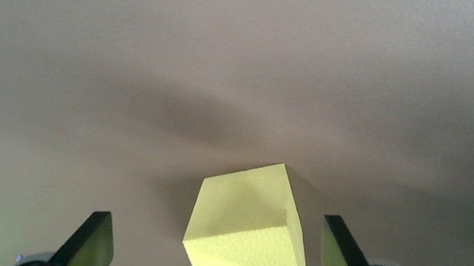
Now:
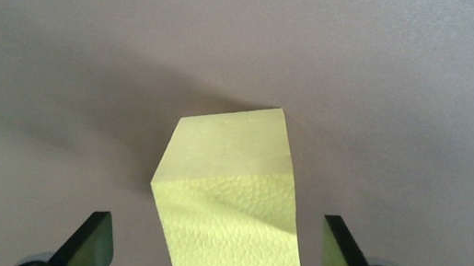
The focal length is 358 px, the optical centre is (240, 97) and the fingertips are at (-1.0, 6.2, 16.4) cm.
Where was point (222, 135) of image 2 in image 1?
[235, 194]
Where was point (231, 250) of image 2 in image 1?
out of view
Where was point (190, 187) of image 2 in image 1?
[211, 243]
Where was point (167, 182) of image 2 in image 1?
[193, 240]
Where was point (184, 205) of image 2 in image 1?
[209, 257]
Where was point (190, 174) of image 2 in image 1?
[211, 232]
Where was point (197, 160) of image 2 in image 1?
[216, 219]
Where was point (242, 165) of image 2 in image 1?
[249, 222]
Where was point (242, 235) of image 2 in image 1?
out of view
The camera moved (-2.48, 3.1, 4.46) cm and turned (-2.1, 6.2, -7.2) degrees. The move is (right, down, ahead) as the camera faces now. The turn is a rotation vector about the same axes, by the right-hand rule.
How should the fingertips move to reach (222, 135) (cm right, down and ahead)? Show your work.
Same point in image 1: (235, 194)
Lens distortion: small
With the camera's turn undone = (235, 194) rotated by (2.1, -6.2, 7.2) degrees = (185, 177)
Parallax in y = 177 - 135 = 42 px
Pixels from centre = 177 - 97 = 80 px
Depth = (focal length * move down - pixels from centre * move ahead) / parallax = (358 * 3.1 - 80 * 4.46) / 42 = (1109.8 - 356.8) / 42 = 753 / 42 = 17.9 cm
Right of the camera = (x - centre x) * depth / focal length = (222 - 240) * 17.9 / 358 = -0.9 cm
Down from the camera = (y - centre y) * depth / focal length = (135 - 97) * 17.9 / 358 = 1.9 cm
Offset = (right, down, depth) - fingertips = (-0.9, 1.9, 17.9) - (-1.0, 6.2, 16.4) = (0.1, -4.3, 1.5) cm
Between the fingers? no
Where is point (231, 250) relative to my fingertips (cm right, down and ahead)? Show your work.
Same point in image 1: out of view, so can't triangulate
Depth: about 15.9 cm
Right of the camera = (x - centre x) * depth / focal length = (231 - 240) * 15.9 / 358 = -0.4 cm
Down from the camera = (y - centre y) * depth / focal length = (250 - 97) * 15.9 / 358 = 6.8 cm
Offset = (right, down, depth) - fingertips = (-0.4, 6.8, 15.9) - (-1.0, 6.2, 16.4) = (0.6, 0.6, -0.5) cm
Between the fingers? yes
